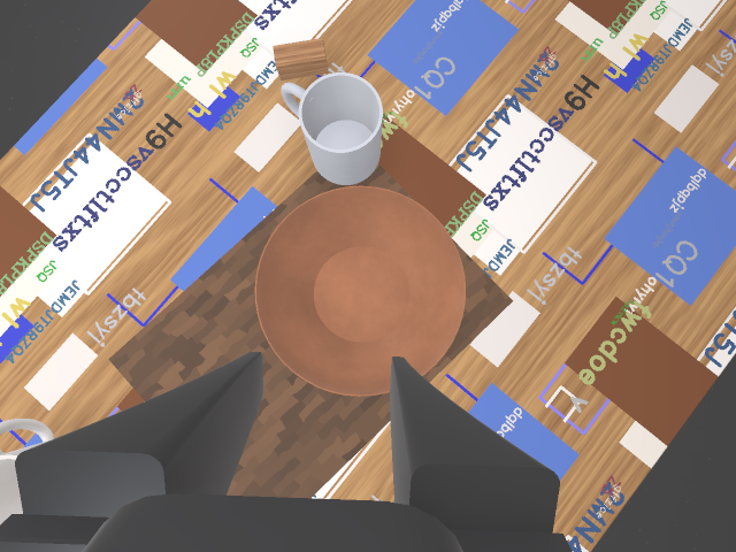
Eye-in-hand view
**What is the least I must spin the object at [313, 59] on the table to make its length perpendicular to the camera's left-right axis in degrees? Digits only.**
82

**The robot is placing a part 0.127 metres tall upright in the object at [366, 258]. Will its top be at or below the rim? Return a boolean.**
False

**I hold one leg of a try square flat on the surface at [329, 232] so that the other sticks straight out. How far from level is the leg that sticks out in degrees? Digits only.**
40

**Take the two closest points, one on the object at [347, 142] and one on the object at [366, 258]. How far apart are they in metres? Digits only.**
0.024

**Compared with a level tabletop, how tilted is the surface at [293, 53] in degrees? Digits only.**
0

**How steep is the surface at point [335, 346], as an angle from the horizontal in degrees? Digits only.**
47

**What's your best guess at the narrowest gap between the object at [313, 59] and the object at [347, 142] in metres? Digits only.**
0.044

